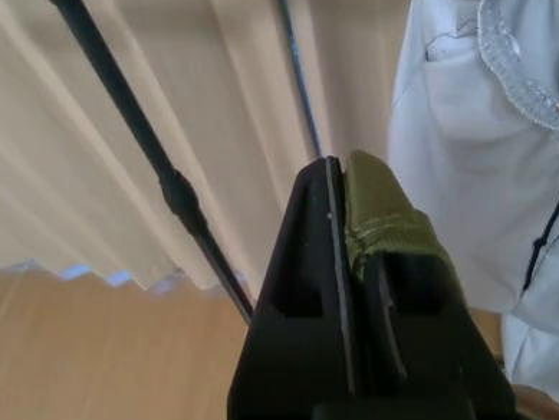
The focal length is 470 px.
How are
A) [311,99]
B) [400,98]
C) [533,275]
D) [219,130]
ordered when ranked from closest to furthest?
1. [533,275]
2. [400,98]
3. [311,99]
4. [219,130]

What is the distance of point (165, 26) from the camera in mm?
656

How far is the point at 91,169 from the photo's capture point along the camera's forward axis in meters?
1.030

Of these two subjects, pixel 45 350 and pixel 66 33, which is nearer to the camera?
pixel 66 33

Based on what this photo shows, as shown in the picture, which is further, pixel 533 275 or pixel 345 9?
pixel 345 9

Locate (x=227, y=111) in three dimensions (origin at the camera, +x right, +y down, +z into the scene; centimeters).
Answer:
(-9.0, -17.2, 80.8)

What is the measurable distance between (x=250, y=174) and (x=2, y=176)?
0.575 m

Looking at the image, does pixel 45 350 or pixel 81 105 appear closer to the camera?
pixel 81 105

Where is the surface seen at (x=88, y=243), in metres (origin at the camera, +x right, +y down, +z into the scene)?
(-0.515, 0.088, 1.287)

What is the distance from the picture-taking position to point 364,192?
10.4 centimetres

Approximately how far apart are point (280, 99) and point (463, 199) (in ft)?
1.025

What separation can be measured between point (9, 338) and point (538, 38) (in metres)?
1.625

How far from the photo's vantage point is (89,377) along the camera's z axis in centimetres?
134.3

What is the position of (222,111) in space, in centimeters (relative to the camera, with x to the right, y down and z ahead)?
(-9.9, -17.1, 80.2)

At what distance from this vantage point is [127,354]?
4.434 ft

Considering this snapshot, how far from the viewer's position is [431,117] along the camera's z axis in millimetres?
513

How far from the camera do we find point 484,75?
1.362 feet

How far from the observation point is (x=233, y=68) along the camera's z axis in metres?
0.757

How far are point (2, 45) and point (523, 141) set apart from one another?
2.609ft

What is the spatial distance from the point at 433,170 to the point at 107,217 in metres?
0.831

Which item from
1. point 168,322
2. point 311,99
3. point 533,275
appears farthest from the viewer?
point 168,322

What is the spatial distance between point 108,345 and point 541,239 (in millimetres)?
1257

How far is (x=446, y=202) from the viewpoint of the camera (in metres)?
0.604
